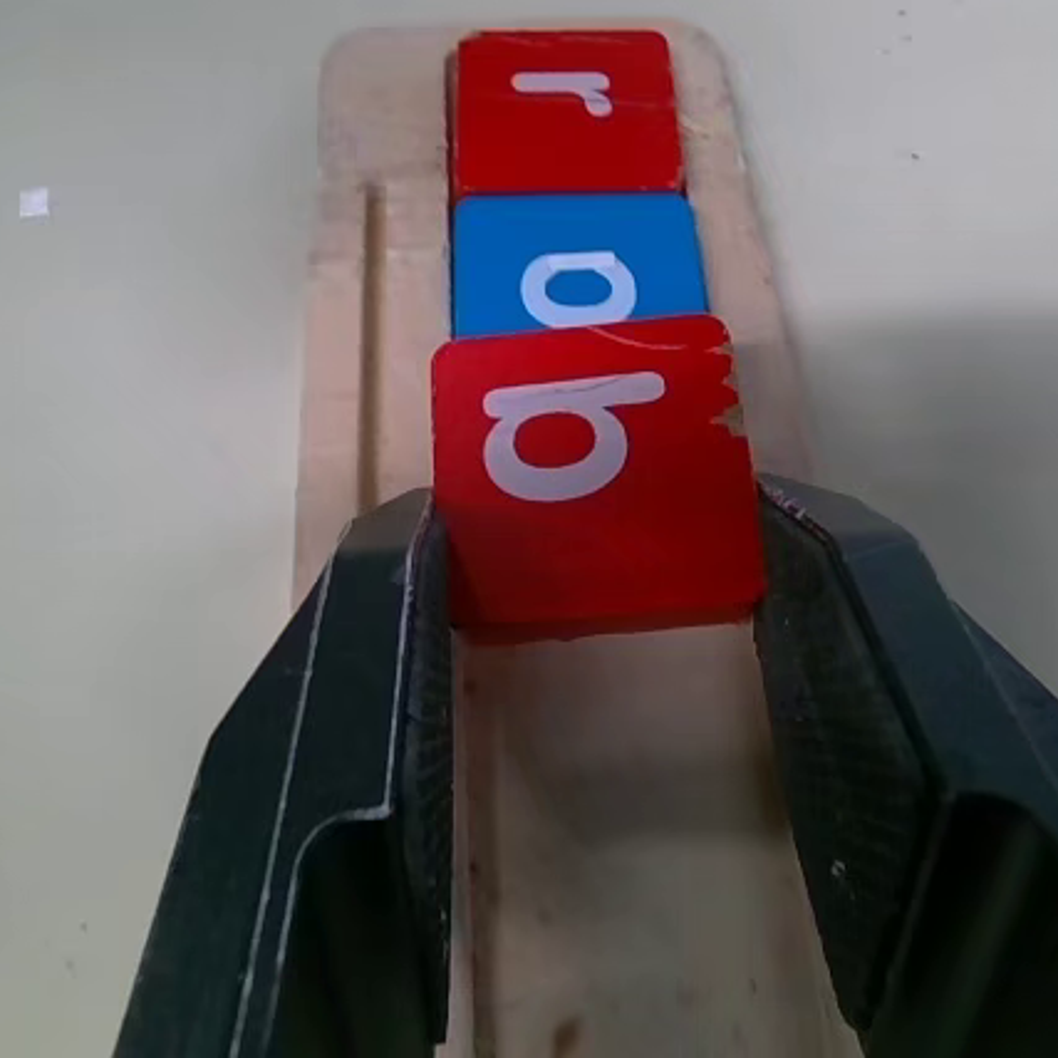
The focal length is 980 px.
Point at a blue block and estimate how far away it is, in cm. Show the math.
Location: (541, 263)
Opposite edges: (451, 268), (696, 251)
Size in pixels = √((696 - 451)² + (268 - 251)²) = 246 px
True size ≈ 3.1 cm
Depth = focal length · true size / size in pixels = 980 · 3.1 / 246 = 12.3 cm
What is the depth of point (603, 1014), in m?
0.089
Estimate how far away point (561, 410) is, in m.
0.099
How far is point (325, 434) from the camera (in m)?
0.120
